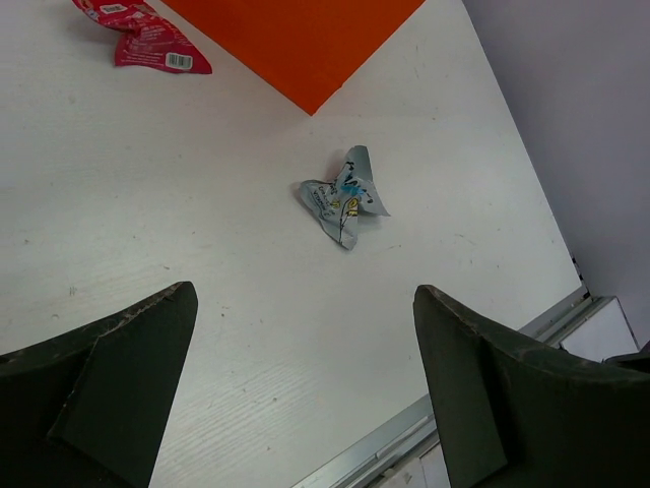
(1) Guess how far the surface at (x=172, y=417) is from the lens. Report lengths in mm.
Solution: approx. 291 millimetres
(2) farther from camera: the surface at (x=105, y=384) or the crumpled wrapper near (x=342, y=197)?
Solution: the crumpled wrapper near (x=342, y=197)
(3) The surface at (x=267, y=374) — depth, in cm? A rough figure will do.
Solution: approx. 34 centimetres
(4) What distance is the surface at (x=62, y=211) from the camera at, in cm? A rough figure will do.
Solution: approx. 29 centimetres
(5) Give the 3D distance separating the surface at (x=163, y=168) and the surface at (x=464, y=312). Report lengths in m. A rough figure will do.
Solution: approx. 0.29 metres
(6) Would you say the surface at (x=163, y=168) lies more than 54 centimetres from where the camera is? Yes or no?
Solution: no
